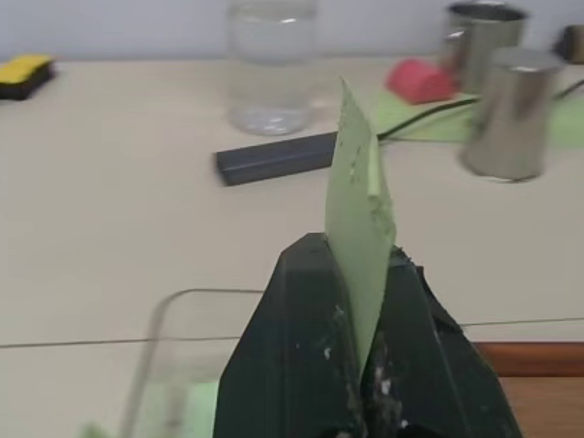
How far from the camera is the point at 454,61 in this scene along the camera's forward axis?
1.658ft

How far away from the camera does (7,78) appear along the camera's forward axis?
1.556ft

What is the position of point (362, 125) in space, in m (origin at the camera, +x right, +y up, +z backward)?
(0.010, 0.013, -0.077)

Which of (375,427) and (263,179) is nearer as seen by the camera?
(375,427)

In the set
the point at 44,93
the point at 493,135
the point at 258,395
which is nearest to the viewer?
the point at 258,395

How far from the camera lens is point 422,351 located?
0.213ft

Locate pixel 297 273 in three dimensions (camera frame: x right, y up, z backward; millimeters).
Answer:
(1, -7, -74)

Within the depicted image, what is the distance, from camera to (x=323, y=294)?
71 millimetres

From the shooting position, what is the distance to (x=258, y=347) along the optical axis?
6.7cm

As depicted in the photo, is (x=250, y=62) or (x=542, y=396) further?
(x=250, y=62)

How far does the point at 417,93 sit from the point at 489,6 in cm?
12.5

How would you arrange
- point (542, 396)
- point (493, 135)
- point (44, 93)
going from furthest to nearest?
point (44, 93)
point (493, 135)
point (542, 396)

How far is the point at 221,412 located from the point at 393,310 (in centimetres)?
2.4

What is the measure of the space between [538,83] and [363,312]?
0.348 meters

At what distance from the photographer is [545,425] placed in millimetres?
232

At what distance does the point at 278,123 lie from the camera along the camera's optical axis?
0.440 m

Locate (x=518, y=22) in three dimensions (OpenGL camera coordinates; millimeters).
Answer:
(197, 171, -484)

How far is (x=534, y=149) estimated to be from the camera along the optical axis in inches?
15.47

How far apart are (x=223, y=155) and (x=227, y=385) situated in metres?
0.337

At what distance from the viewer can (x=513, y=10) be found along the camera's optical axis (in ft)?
1.677

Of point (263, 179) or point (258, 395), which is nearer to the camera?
point (258, 395)

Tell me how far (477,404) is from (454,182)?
1.149 feet
